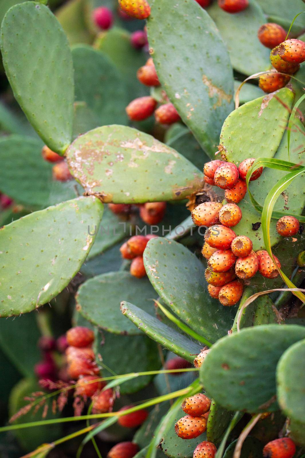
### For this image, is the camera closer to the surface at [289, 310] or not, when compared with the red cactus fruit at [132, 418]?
yes

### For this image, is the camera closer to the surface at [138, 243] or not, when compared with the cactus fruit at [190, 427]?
no

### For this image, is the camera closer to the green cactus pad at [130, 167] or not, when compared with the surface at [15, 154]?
yes

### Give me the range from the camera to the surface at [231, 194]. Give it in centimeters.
around 119.2 cm

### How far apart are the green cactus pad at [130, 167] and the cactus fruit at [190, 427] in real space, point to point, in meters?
around 0.548 m

